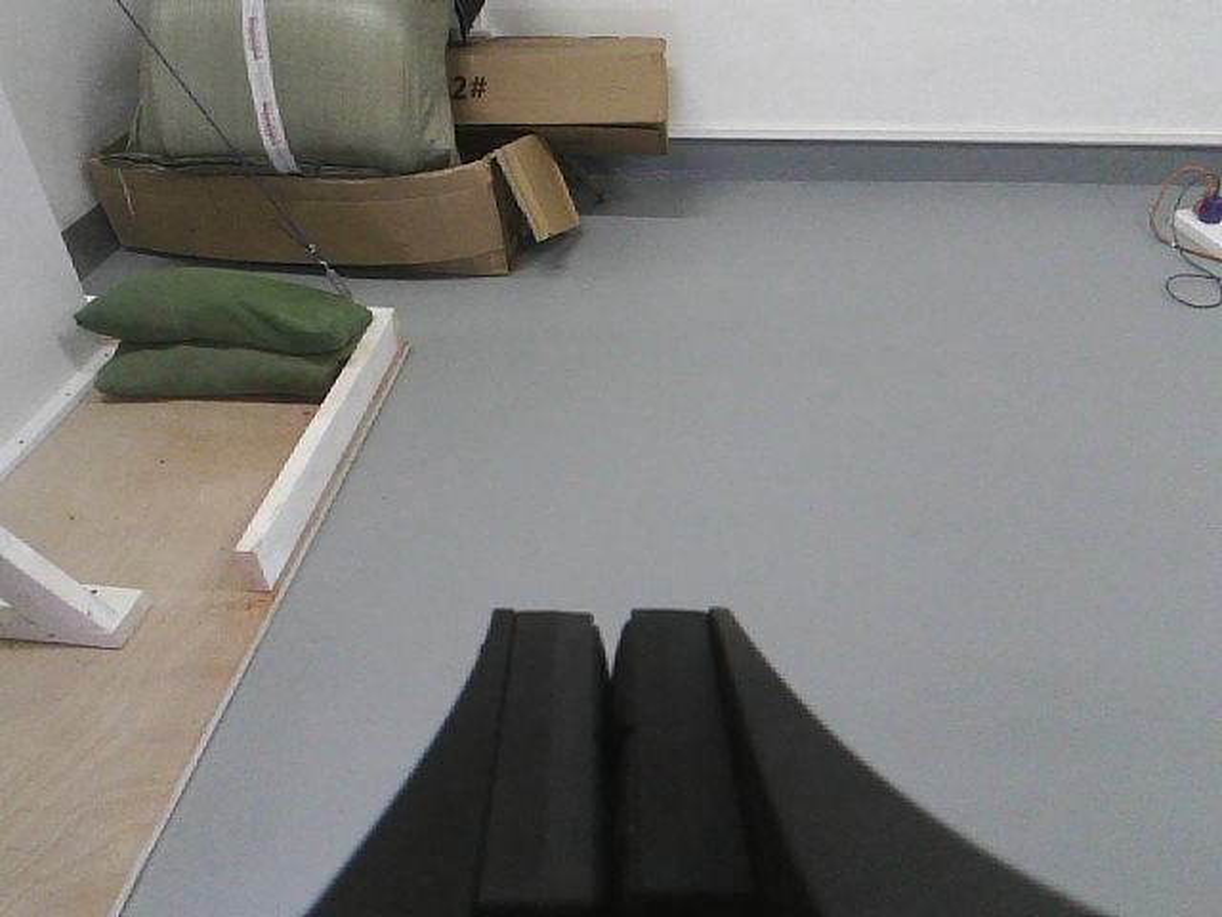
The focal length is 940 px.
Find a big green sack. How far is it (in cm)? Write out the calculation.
Location: (172, 304)
Endpoints: (91, 300), (369, 319)
Span in pixels = sqrt((369 - 91)^2 + (319 - 300)^2) = 279 px
Real span ≈ 47.7 cm
Distance = focal length * real span / span in pixels = 940 * 47.7 / 279 = 160.7 cm
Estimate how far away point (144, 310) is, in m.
1.653
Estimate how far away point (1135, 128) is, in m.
2.316
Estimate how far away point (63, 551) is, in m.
1.410
